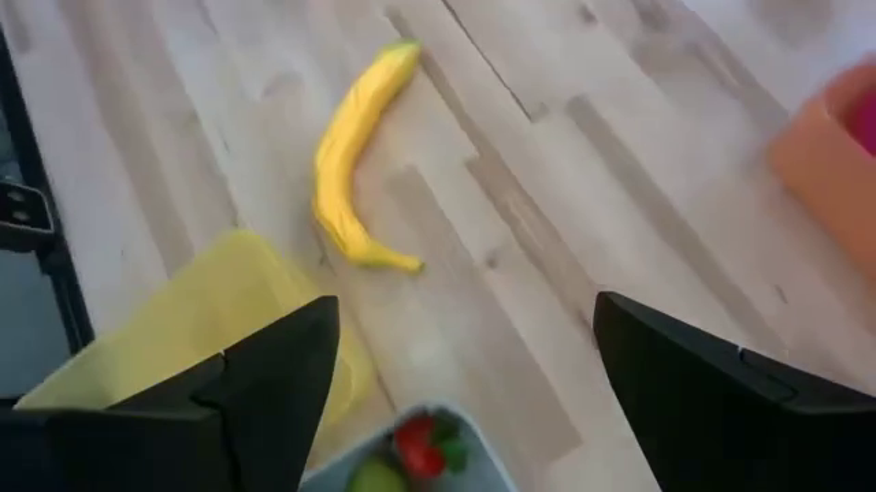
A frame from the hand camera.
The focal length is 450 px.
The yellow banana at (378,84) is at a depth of 31.7 cm.
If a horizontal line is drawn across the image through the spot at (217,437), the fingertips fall above it.
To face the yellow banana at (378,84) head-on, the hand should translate 5.2 cm to the left and 5.1 cm up.
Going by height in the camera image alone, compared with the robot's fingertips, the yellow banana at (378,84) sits higher.
